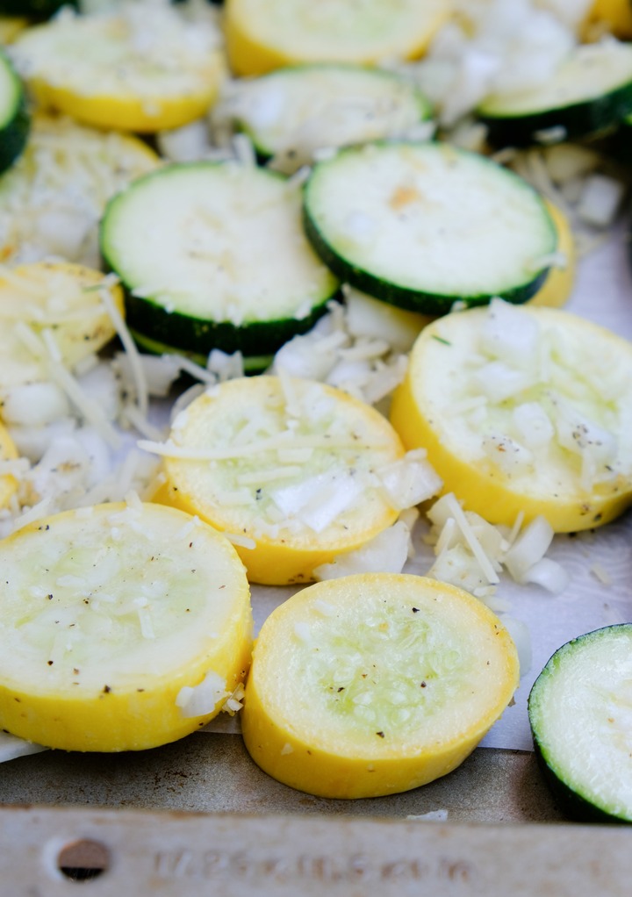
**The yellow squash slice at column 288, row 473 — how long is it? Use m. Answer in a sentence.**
The object referred to as the yellow squash slice at column 288, row 473 is roughly 0.049 meters long.

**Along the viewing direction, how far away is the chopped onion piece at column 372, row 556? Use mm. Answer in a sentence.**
The estimated depth of the chopped onion piece at column 372, row 556 from the camera is 248 millimeters.

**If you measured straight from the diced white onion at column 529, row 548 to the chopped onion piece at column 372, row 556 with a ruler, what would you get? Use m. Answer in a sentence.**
Between the diced white onion at column 529, row 548 and the chopped onion piece at column 372, row 556, the distance is 0.028 meters.

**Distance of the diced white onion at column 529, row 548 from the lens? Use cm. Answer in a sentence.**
The diced white onion at column 529, row 548 lies at roughly 25.4 centimeters from the camera.

